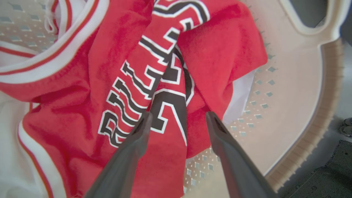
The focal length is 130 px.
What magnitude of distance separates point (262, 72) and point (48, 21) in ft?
0.766

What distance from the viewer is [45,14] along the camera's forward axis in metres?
0.125

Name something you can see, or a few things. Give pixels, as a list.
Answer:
- basket [291, 82]
- red jersey [115, 63]

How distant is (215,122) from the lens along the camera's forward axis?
9.1 cm

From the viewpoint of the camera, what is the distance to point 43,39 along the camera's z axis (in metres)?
0.140

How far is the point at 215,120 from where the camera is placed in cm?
9.3

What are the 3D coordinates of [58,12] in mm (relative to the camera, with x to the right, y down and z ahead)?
(-122, -95, 131)

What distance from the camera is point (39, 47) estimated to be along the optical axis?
0.470ft

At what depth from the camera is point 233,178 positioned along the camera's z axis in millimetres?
64

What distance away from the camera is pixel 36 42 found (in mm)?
138

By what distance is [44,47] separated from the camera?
0.145 metres

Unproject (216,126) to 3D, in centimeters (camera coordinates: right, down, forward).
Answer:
(2.7, 1.4, 8.9)
